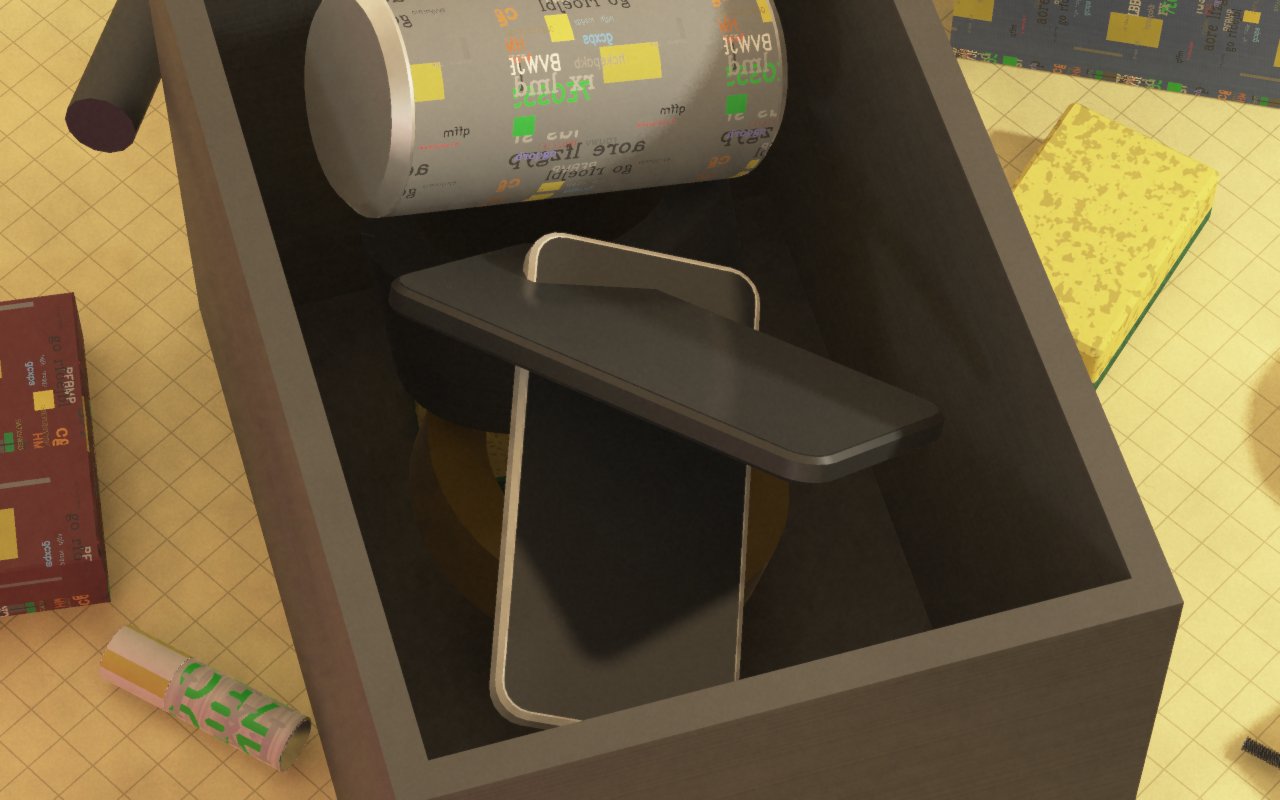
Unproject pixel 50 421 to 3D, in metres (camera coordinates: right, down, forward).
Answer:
(-0.183, 0.007, 1.227)

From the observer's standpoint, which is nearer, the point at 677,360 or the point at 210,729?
the point at 677,360

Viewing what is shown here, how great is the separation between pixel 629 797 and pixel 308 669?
0.718ft

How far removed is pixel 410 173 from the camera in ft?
3.47

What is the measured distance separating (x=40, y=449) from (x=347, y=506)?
25.9 centimetres

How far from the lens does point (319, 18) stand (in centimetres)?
108.7

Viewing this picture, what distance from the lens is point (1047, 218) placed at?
1272mm

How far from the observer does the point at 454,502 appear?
3.745 ft

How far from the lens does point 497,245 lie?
1200 millimetres

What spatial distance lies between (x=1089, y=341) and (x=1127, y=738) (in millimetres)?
240

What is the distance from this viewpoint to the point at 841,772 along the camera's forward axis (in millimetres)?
1000

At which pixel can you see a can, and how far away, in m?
(538, 97), 1.067 m

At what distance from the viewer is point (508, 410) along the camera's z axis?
113.4 centimetres

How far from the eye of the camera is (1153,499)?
4.089ft

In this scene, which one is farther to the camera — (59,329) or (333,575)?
(59,329)

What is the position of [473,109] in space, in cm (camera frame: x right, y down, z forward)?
(-4.5, -7.8, 105.9)

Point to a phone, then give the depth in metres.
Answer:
(674, 367), 1.036 metres

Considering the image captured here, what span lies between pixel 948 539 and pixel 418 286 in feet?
0.65

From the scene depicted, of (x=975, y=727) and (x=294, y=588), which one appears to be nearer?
(x=975, y=727)
